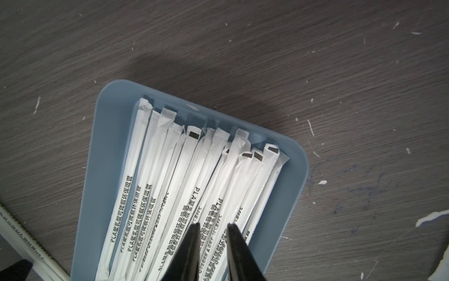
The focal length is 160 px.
tool-frame move to the mid-counter storage box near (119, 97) ... 91 mm left, 58 mm up and 80 mm forward
